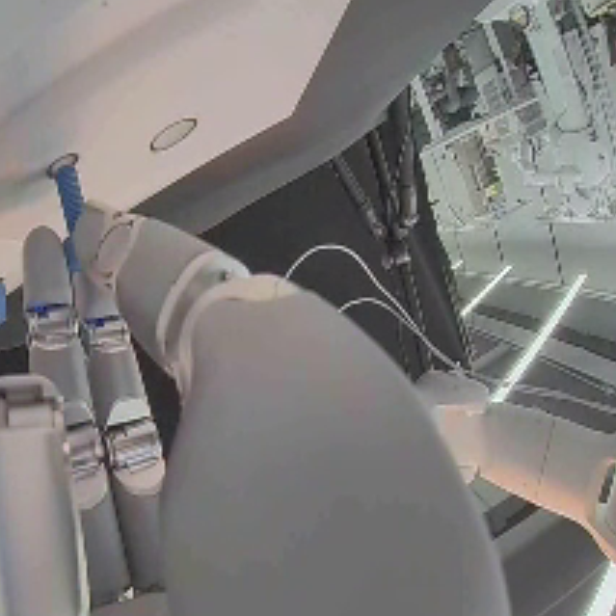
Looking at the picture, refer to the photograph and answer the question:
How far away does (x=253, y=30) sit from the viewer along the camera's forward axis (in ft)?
0.392

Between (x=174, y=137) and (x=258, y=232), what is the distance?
50.3 centimetres

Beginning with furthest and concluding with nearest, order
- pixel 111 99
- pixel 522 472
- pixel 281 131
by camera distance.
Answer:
1. pixel 522 472
2. pixel 281 131
3. pixel 111 99

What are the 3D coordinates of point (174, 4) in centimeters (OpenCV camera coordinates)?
(-2.8, -5.9, 7.9)

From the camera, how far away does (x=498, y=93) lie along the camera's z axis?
3250 mm

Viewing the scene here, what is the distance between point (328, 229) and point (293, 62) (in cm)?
53.8

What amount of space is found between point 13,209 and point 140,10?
0.084 metres

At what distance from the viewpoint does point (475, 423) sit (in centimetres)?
49.2

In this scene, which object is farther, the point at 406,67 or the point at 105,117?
the point at 406,67

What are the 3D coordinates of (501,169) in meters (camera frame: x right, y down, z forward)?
(1.924, -1.081, 3.632)

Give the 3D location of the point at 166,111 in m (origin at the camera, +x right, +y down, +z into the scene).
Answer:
(-0.049, -0.059, 0.131)

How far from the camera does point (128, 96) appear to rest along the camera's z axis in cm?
10.3

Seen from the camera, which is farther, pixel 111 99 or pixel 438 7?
pixel 438 7

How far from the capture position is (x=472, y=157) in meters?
3.593

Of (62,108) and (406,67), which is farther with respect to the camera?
(406,67)

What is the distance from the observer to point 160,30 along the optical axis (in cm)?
8.5

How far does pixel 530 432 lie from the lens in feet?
1.491

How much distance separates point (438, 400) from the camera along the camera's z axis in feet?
1.598

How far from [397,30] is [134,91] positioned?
165 mm

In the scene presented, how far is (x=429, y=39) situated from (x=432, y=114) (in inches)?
140.84

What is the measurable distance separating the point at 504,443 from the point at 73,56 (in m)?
0.535

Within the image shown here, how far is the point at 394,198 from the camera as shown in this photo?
2.384 ft

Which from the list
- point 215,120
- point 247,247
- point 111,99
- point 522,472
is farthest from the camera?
point 247,247
